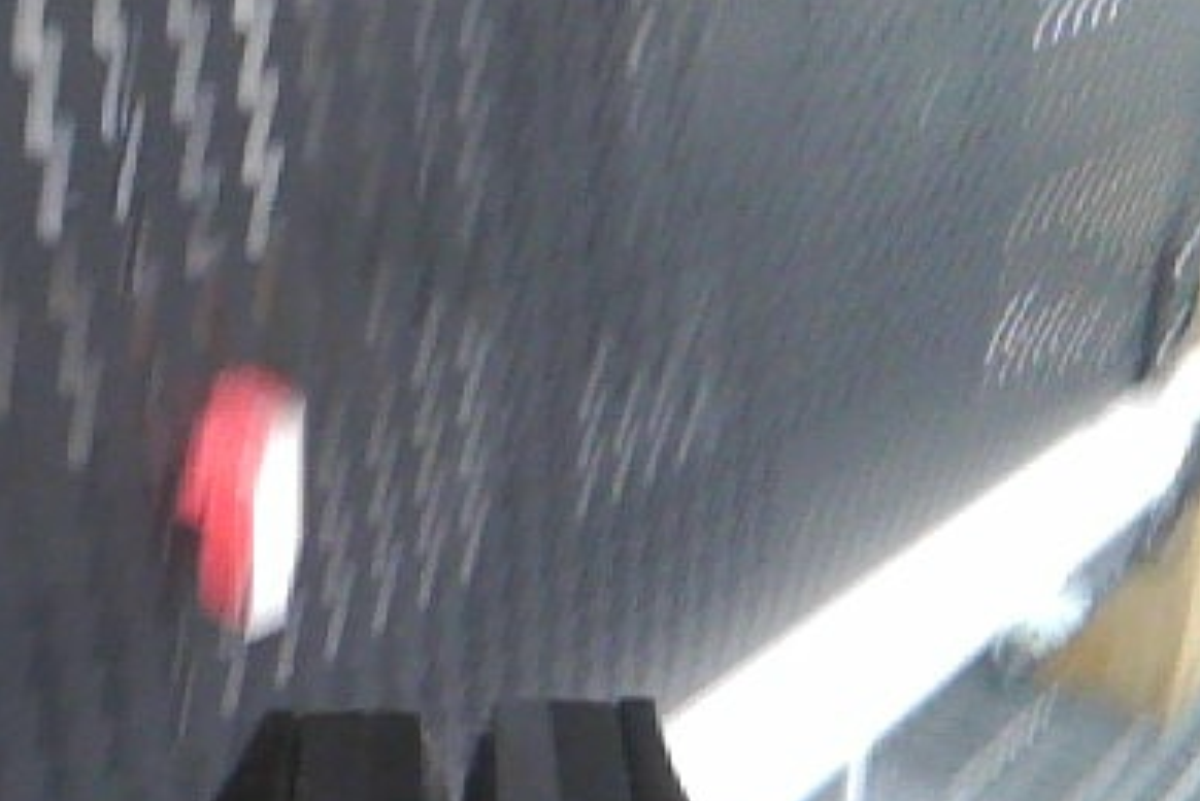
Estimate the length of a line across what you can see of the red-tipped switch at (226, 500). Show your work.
Real size ≈ 2.7 cm
Opposite edges: (177, 499), (301, 504)
Size in pixels = √((301 - 177)² + (504 - 499)²) = 124 px
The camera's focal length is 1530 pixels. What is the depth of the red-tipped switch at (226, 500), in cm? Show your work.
Depth = focal length · real size / size in pixels = 1530 · 2.7 / 124 = 33.3 cm
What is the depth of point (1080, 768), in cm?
151.0
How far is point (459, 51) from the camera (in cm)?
34.7
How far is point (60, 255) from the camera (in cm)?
28.6
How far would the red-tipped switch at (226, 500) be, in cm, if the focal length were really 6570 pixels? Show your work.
Depth = focal length · real size / size in pixels = 6570 · 2.7 / 124 = 143.1 cm
